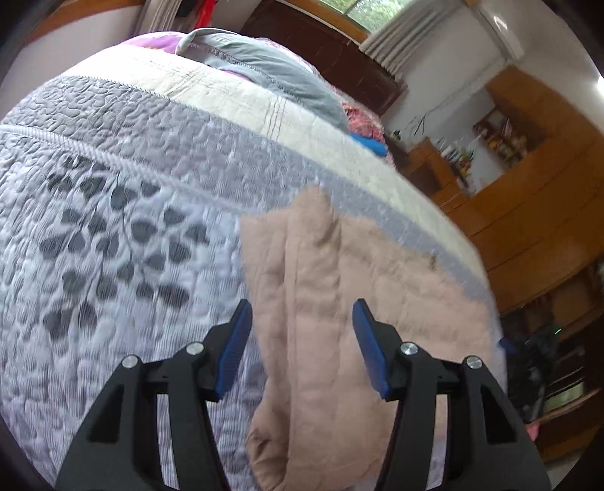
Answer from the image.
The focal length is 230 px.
Seen from the camera, of the spot at (391, 186) and the spot at (116, 297) the further one is the spot at (391, 186).
Of the two, the spot at (459, 266) and the spot at (459, 86), the one nearest the camera is the spot at (459, 266).
The spot at (480, 164) lies at roughly 2.125 m from the camera.
Relative to the camera, the spot at (415, 125) sits at a depth of 2.252 m.
Straight-line distance, the spot at (415, 125) to the spot at (391, 186): 2.485 m.
The distance between the lens and the spot at (430, 241) is 0.467 m.
The real-world distance between the spot at (480, 164) and the spot at (430, 241) is approximately 2.759 m.
